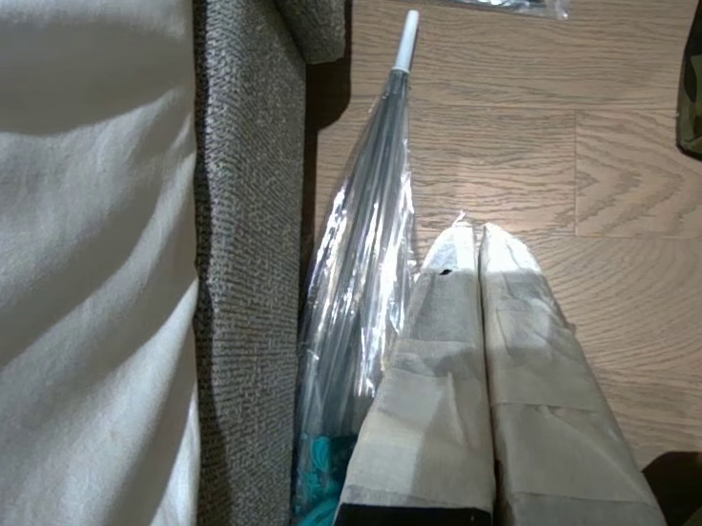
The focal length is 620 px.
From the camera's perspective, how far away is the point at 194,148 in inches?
11.97

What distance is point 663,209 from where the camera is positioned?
0.60m

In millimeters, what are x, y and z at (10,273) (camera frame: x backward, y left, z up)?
(-176, 91, -3)

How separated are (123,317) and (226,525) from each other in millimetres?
161

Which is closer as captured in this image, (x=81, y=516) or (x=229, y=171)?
(x=81, y=516)

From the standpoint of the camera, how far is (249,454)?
376mm

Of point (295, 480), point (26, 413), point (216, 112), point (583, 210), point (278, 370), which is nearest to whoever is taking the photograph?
point (26, 413)

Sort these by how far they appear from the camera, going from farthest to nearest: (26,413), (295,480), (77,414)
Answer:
(295,480)
(77,414)
(26,413)

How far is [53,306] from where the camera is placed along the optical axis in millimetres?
195

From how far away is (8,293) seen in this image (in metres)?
0.17

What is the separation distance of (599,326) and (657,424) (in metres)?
0.11

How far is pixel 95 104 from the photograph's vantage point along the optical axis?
0.22m

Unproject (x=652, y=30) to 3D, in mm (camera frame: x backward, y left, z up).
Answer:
(-623, -319, 246)

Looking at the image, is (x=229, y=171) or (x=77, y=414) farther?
(x=229, y=171)

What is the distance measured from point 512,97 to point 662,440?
38.1 centimetres

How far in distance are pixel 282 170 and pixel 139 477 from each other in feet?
0.85

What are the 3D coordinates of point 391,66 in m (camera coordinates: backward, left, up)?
(-0.657, -0.045, 0.208)

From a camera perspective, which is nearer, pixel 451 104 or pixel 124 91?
pixel 124 91

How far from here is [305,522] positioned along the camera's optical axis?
1.701 feet

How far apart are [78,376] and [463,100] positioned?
1.709 ft

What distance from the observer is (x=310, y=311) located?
590 mm

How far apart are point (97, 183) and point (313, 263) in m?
0.40

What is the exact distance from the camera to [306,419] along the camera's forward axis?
54.6 cm
